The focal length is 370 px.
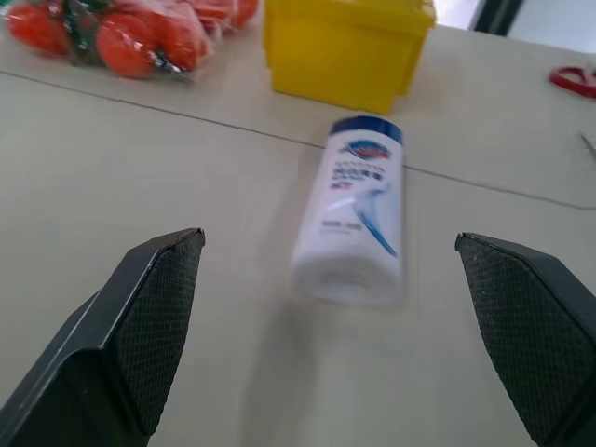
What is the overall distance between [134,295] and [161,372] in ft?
0.058

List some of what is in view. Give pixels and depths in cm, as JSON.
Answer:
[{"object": "white tube", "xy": [352, 219], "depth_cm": 15.8}]

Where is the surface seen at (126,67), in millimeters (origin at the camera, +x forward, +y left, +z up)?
(283, 129, 122)

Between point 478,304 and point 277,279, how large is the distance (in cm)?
9.4

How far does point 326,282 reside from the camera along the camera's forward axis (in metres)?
0.157

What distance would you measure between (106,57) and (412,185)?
0.250 m

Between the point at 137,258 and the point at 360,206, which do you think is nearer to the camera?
the point at 137,258

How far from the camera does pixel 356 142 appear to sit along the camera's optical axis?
0.206 metres

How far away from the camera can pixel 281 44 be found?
0.271 m

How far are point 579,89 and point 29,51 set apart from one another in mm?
538

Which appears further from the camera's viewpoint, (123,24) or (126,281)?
(123,24)

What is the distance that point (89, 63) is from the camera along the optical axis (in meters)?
0.307

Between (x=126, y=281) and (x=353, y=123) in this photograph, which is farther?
(x=353, y=123)

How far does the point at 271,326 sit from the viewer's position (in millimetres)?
148

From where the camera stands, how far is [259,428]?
118 millimetres

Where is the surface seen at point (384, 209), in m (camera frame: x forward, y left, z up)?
(0.168, -0.041, 0.007)

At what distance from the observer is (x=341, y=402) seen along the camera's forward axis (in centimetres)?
12.8

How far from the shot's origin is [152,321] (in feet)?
0.220
